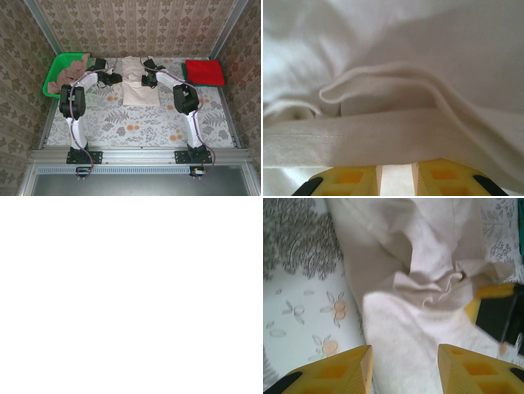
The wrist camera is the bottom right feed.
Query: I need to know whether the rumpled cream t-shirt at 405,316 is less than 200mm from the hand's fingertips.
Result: yes
